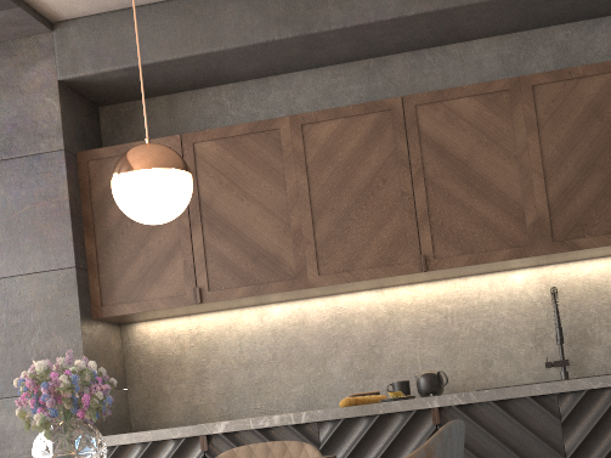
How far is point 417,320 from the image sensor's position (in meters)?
5.43

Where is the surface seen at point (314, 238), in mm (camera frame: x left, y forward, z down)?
(-42, 5266, 50)

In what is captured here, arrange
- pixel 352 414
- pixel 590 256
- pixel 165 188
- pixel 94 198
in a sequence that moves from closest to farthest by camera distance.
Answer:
pixel 165 188 → pixel 352 414 → pixel 590 256 → pixel 94 198

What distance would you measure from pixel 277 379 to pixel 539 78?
199 cm

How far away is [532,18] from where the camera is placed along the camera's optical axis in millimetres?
5398

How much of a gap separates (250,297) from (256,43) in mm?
1230

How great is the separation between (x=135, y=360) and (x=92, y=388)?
2618 mm

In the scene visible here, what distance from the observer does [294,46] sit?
5.44 metres

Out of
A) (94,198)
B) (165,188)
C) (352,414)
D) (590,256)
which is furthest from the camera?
(94,198)

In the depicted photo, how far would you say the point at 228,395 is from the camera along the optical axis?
5598 millimetres

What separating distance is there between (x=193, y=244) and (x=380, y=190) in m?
0.97

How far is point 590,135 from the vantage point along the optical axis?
504cm

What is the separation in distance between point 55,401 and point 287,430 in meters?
2.00

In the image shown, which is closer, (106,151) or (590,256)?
(590,256)

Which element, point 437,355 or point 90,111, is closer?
point 437,355

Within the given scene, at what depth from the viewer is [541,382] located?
5.24 metres

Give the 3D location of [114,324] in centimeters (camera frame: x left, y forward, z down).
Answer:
(101, 573, 51)

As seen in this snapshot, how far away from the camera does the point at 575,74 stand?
5104 millimetres

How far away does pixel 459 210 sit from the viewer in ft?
16.8

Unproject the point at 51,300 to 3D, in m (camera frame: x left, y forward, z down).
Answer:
(1.26, 5.38, 0.36)

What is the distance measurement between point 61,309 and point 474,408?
6.89 feet

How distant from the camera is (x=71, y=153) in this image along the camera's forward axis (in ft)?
18.3

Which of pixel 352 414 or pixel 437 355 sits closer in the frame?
pixel 352 414
